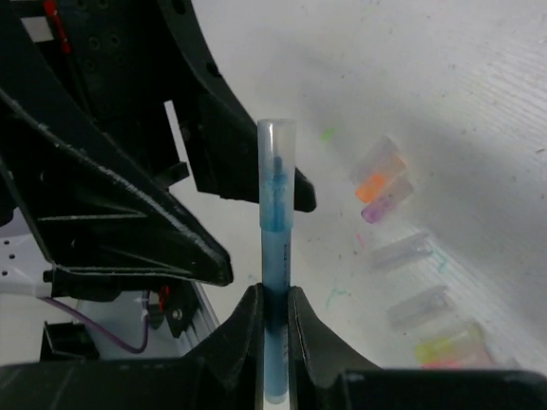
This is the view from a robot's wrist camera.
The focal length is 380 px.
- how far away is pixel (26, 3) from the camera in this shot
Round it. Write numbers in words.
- Fifteen centimetres.
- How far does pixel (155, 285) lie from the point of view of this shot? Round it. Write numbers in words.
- Fifty centimetres.
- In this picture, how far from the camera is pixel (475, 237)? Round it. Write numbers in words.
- Twenty-one centimetres.
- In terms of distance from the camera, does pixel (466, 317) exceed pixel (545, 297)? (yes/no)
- Yes.
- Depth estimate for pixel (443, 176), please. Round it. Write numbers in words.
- Twenty-three centimetres.
